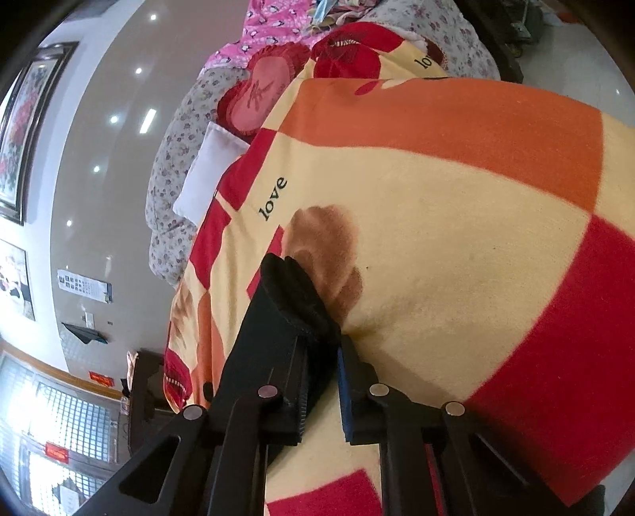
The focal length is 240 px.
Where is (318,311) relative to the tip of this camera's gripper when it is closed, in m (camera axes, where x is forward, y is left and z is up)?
(0.008, 0.002, 0.019)

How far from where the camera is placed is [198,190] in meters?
0.810

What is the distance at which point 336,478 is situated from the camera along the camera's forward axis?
0.103 m

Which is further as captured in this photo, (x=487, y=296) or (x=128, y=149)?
(x=128, y=149)

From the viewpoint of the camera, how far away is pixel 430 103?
0.106 meters

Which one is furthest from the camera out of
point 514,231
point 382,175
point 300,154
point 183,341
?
point 183,341

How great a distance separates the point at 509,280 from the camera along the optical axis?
0.212 ft

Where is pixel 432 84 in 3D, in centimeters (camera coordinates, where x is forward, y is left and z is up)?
(10.8, -7.4, 12.8)

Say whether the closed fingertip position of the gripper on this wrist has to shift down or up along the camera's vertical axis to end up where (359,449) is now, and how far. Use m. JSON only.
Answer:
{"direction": "down", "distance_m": 0.047}

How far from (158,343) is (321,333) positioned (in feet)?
6.723

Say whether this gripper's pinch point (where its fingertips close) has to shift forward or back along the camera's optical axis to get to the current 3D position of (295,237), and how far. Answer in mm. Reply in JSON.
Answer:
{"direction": "forward", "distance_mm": 88}

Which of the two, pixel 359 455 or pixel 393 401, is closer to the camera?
pixel 393 401

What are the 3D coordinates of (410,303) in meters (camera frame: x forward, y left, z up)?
(0.100, -0.039, -0.010)

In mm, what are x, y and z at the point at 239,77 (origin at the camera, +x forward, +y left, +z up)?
(700, 325, 832)

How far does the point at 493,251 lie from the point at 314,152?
20.6 centimetres

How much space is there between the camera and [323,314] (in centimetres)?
13.6

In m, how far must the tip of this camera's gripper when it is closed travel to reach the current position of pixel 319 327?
0.012

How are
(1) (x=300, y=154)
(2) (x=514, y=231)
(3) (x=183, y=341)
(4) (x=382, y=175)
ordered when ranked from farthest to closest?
(3) (x=183, y=341), (1) (x=300, y=154), (4) (x=382, y=175), (2) (x=514, y=231)

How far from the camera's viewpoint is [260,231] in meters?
0.292

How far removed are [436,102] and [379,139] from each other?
48 mm

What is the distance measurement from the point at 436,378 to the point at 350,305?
64 mm

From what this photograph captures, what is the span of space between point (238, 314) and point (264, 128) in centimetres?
26.4

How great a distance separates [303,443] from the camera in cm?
13.4

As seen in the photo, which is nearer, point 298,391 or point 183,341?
point 298,391

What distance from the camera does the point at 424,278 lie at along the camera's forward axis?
9.7 cm

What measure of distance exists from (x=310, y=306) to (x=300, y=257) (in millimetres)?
68

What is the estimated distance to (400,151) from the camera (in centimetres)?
12.1
